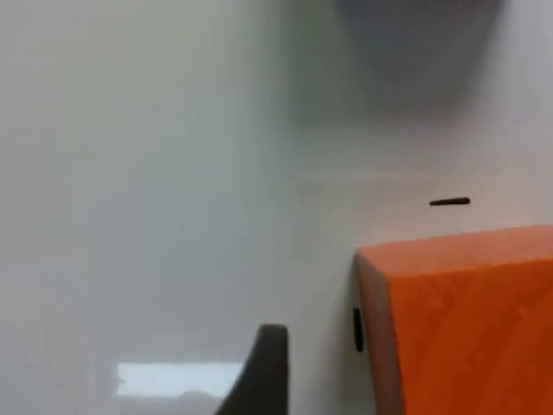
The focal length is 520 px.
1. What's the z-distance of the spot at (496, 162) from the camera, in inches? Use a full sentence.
The distance from the camera to the spot at (496, 162) is 5.5 in.
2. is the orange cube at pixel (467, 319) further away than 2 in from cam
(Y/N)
Y.
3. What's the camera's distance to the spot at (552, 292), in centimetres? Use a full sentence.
The spot at (552, 292) appears at a camera distance of 8.8 cm.
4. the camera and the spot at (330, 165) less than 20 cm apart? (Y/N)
Y.
